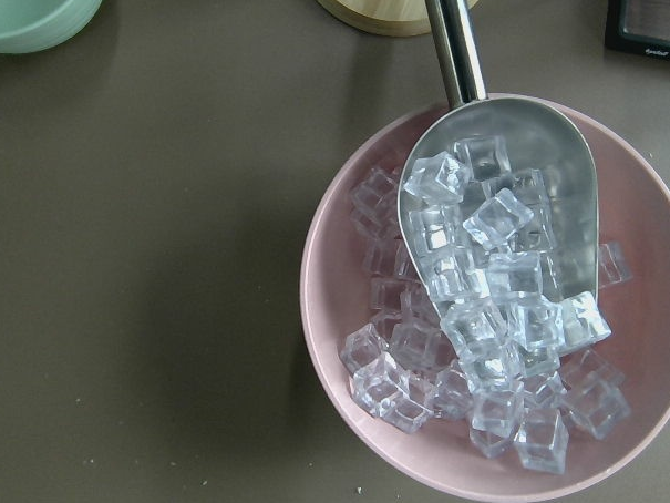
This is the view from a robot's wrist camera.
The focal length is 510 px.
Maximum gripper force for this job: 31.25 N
Prompt: please estimate depth for pixel <533, 451>
Answer in centimeters. Tell me briefly.
Response: 25.4 cm or so.

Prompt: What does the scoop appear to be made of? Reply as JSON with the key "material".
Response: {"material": "metal"}

Prompt: How far apart, point to point, are pixel <13, 315> and the scoop at <452, 39> in centimeters? Answer in a sentence.
Response: It's about 31.7 cm.

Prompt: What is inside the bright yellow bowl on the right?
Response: The bowl on the right is pink, not yellow, and it holds clear cubes.

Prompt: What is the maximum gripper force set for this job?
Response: The maximum gripper force is set to 31.25 N.

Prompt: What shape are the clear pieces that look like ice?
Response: Small cubes

Prompt: Which has more distance from the camera: pixel <13, 315> or the scoop at <452, 39>? Answer in a sentence.
Response: Pixel <13, 315>, it's more distant.

Prompt: Work out how far pixel <156, 254> is from the camera's viewpoint. Answer in centimeters. Answer in a sentence.
Response: It's about 34.4 cm away.

